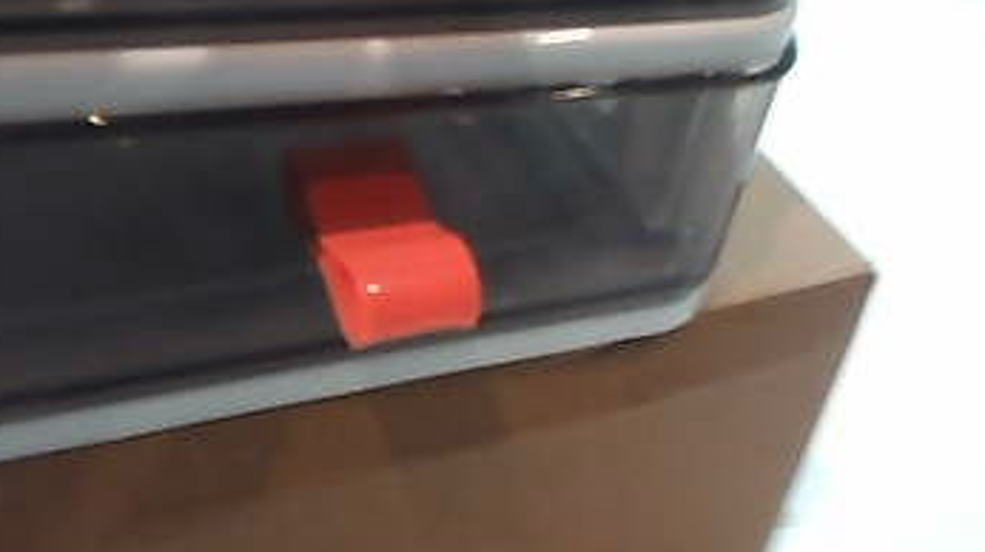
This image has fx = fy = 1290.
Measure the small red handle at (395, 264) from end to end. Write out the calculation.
Actual span: about 2.6 cm
Edge pixels: (361, 145), (416, 333)
Span in the image = sqrt((416 - 361)^2 + (333 - 145)^2) = 196 px
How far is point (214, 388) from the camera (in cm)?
16.9
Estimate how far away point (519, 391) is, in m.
0.208
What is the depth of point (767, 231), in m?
0.236
